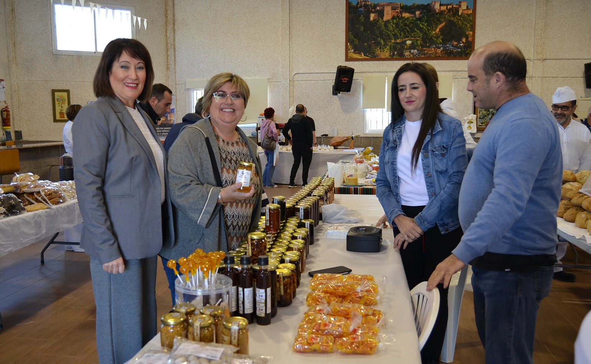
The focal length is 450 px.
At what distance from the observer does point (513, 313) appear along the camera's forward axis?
1.64 m

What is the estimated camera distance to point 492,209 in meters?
1.49

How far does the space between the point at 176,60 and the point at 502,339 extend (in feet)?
40.4

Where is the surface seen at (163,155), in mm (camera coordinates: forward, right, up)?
(2039, -605, 119)

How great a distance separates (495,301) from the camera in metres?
1.67

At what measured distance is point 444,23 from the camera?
37.9ft

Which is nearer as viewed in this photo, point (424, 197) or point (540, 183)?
point (540, 183)

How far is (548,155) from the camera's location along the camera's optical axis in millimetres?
1544

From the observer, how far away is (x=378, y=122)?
12336 mm

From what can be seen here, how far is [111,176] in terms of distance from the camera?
179 centimetres

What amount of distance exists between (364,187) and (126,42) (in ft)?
8.89

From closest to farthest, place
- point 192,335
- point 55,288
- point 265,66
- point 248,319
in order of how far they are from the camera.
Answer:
point 192,335
point 248,319
point 55,288
point 265,66

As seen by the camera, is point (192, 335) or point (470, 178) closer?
point (192, 335)

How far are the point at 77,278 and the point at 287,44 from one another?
9300 mm

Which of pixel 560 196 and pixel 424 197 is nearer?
pixel 560 196

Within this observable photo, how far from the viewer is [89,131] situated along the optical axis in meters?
1.73

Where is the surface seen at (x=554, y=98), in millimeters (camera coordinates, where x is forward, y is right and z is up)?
(4688, 2729, 879)

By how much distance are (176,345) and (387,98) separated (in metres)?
11.4

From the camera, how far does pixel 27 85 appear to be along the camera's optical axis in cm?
1120

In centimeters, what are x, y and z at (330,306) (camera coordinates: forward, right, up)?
(150, 12, -42)

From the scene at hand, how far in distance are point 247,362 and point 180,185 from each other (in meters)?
1.04

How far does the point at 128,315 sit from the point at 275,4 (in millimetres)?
11485

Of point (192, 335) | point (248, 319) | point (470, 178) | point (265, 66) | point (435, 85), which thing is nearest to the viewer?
point (192, 335)
